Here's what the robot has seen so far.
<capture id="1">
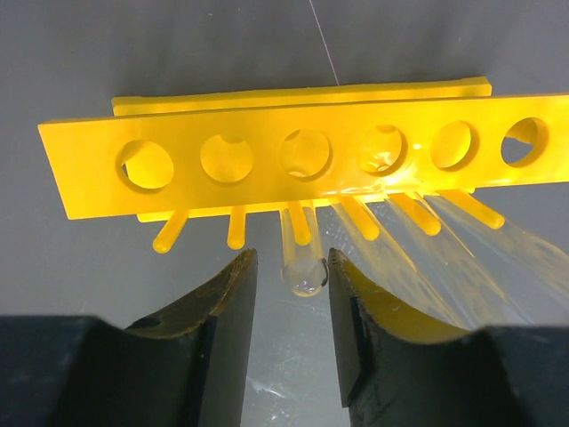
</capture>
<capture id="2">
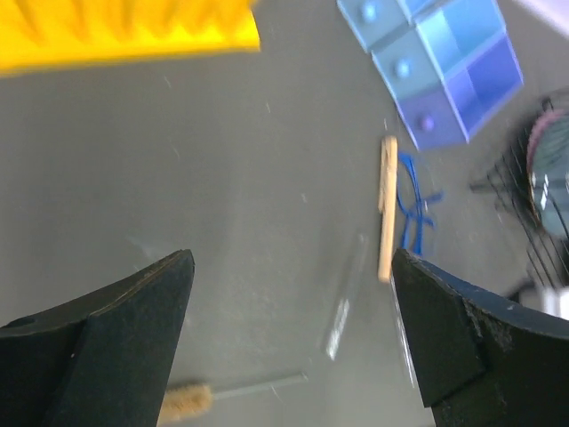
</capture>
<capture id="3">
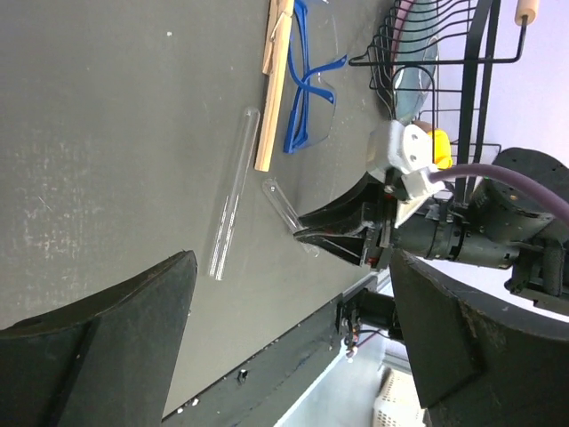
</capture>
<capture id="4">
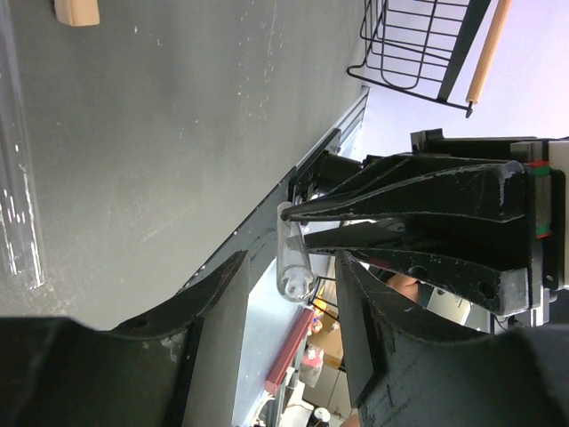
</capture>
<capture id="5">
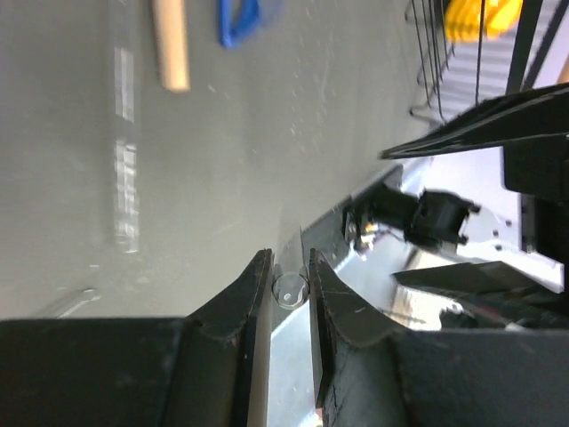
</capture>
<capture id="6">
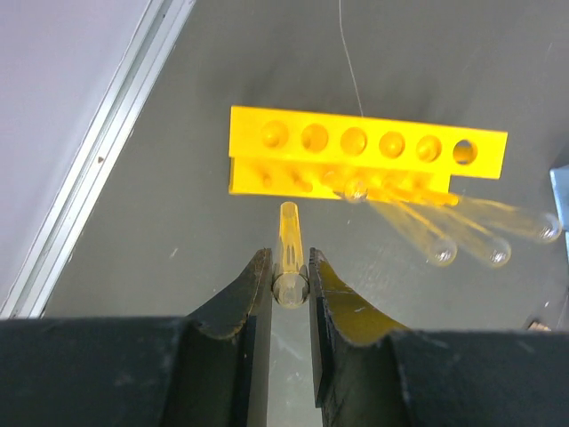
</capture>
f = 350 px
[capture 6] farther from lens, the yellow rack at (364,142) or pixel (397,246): pixel (397,246)
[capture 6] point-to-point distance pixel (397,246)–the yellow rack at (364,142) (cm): 16
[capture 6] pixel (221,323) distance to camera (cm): 7
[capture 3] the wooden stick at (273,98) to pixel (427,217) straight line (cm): 17
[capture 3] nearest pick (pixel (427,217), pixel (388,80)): pixel (427,217)
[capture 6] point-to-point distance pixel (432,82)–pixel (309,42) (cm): 14
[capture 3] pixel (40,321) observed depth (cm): 7
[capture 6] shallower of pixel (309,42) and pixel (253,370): pixel (253,370)
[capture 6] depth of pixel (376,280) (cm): 40
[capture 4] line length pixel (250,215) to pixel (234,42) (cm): 18
